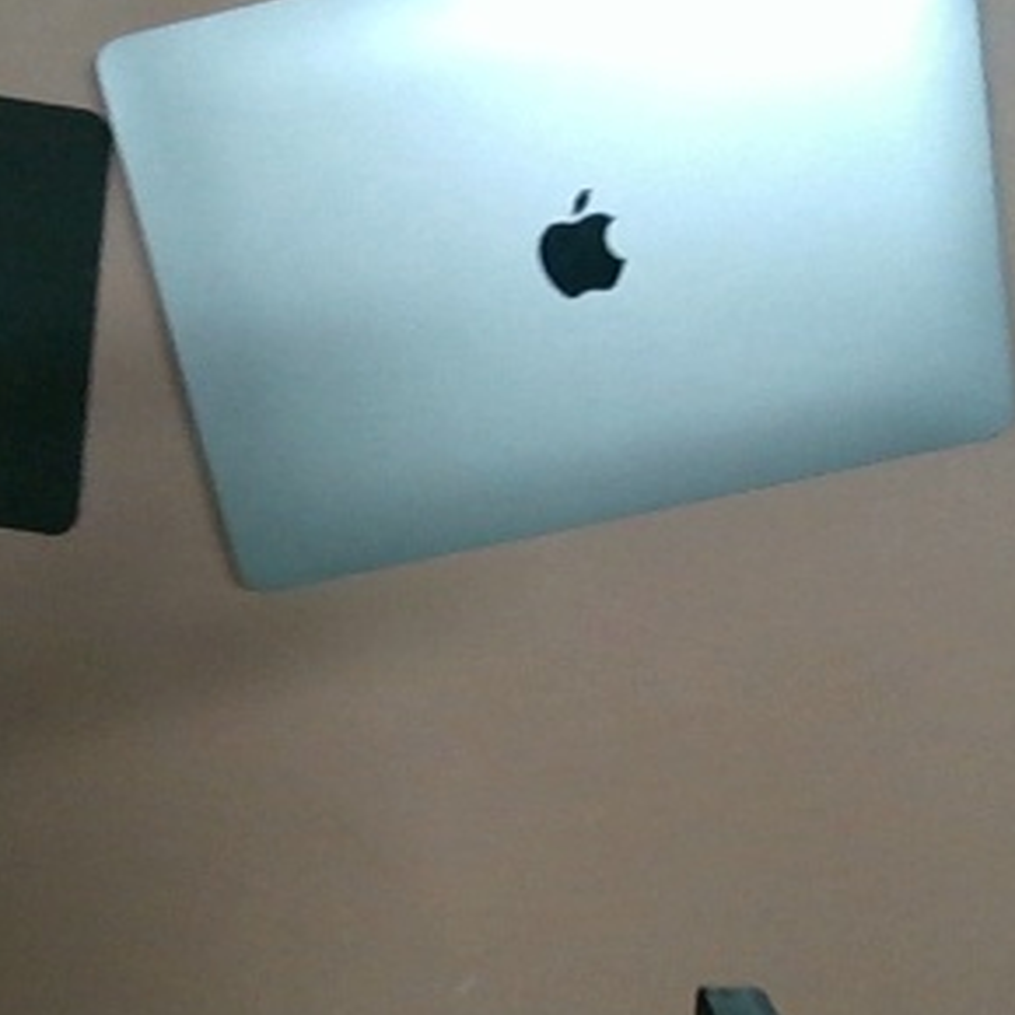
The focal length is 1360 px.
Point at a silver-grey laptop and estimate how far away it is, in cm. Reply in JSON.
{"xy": [582, 225], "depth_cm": 48.9}
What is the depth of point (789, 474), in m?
0.517
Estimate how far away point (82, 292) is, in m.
0.500
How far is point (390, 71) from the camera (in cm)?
47.4
